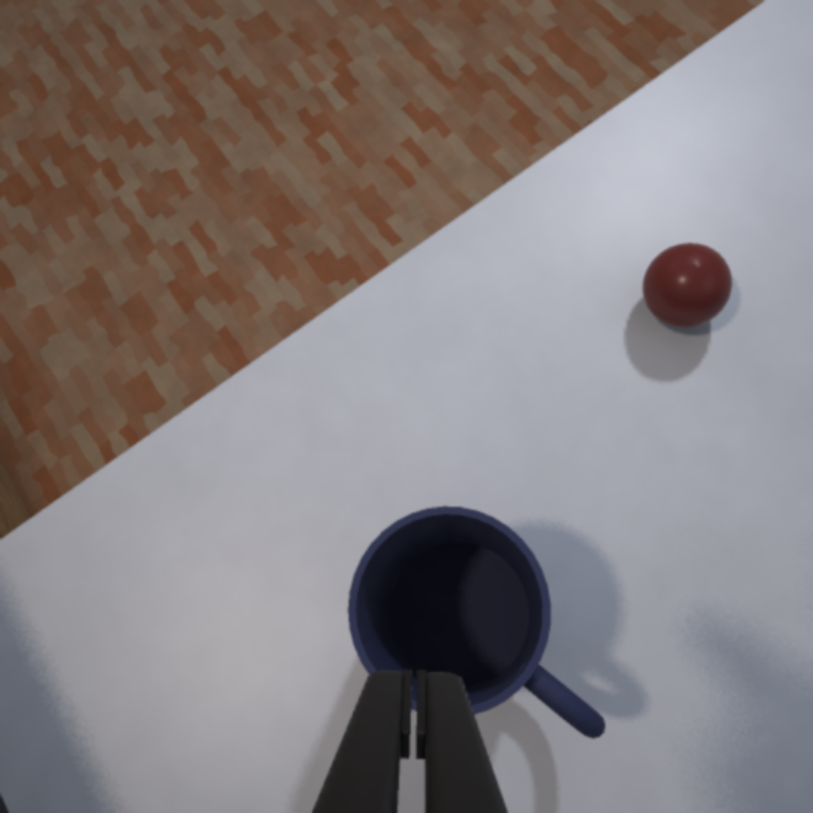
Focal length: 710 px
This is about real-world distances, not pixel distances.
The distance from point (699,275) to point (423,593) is 8.0in.
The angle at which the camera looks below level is 72°.
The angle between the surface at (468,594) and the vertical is 90°.
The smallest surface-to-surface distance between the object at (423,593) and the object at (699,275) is 5.6in.
